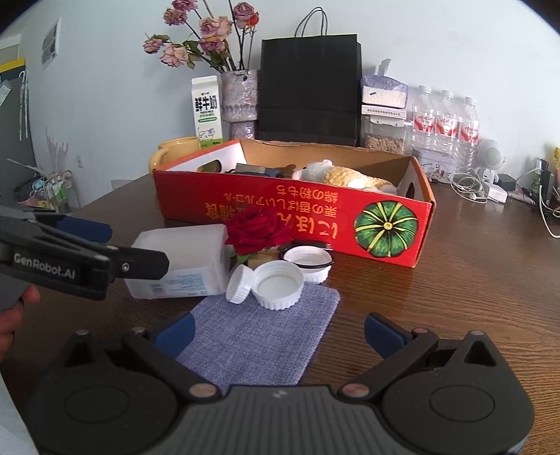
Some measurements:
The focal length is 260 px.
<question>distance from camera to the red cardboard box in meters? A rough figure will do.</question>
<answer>0.23 m</answer>
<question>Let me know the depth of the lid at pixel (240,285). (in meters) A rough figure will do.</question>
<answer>0.18 m</answer>
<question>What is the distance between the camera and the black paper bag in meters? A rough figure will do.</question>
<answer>0.54 m</answer>
